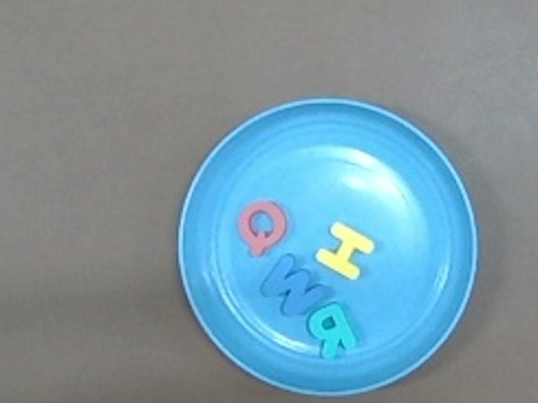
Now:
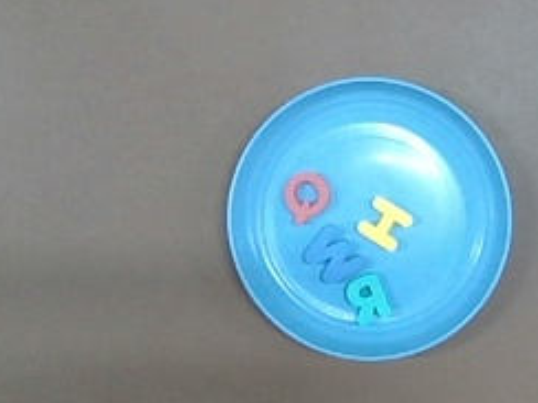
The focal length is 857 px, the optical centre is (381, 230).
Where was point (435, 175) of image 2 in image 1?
[395, 197]
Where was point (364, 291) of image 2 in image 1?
[328, 323]
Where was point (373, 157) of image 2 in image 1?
[329, 182]
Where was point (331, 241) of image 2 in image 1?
[290, 271]
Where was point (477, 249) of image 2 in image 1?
[443, 273]
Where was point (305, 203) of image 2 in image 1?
[260, 234]
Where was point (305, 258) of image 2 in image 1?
[264, 291]
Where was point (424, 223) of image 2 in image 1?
[386, 248]
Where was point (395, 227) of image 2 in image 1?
[356, 254]
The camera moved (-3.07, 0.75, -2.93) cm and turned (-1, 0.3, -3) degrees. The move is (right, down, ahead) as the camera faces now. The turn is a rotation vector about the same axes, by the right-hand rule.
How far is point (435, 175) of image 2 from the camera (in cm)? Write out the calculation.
Same point in image 1: (395, 197)
Lens distortion: small
Corrected for the turn = (395, 197) rotated by (1, -0.3, 3) degrees = (393, 183)
Disparity in x = 393 − 435 = -42 px
Pixels from centre = 393 − 381 = 12 px
Depth = (focal length × move right − pixels from centre × move ahead) ÷ disparity = (857 × (-3.07) − 12 × (-2.93)) ÷ (-42) = (-2630.99 − (-35.16)) ÷ (-42) = -2595.83 ÷ (-42) = 61.8 cm
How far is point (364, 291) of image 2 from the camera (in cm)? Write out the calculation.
Same point in image 1: (328, 323)
Lens distortion: small
Corrected for the turn = (328, 323) rotated by (1, -0.3, 3) degrees = (319, 305)
Disparity in x = 319 − 364 = -45 px
Pixels from centre = 319 − 381 = -62 px
Depth = (focal length × move right − pixels from centre × move ahead) ÷ disparity = (857 × (-3.07) − (-62) × (-2.93)) ÷ (-45) = (-2630.99 − 181.66) ÷ (-45) = -2812.65 ÷ (-45) = 62.5 cm
